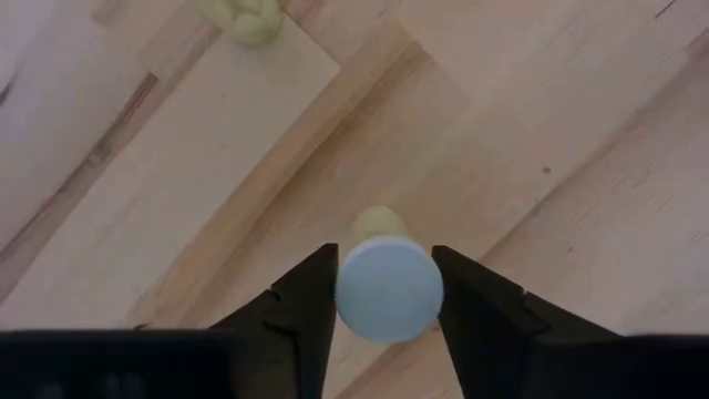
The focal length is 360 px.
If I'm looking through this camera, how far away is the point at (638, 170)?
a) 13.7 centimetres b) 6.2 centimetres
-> a) 13.7 centimetres
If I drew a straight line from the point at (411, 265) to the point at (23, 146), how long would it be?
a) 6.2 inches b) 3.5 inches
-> a) 6.2 inches
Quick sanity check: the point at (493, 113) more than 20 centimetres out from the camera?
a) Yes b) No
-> b) No
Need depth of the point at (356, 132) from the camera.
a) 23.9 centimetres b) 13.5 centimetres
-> b) 13.5 centimetres
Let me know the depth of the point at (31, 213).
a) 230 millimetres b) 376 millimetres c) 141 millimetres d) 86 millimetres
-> c) 141 millimetres
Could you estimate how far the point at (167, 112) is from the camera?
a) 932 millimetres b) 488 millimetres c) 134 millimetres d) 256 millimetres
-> c) 134 millimetres
